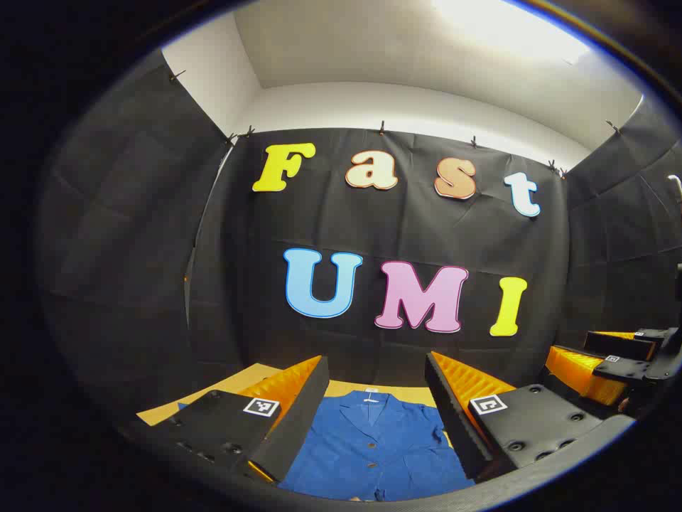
Query: How far does the spot at pixel x=478, y=269 lie from the point of view of this shot in inches? A rough figure will do.
Result: 33
Query: Depth estimate for the spot at pixel x=300, y=299, please. Give it in inches. A rough figure will do.
Result: 37
Query: If I'm looking through this camera, how far away is the spot at pixel x=220, y=361 in inches? A rough figure will do.
Result: 37
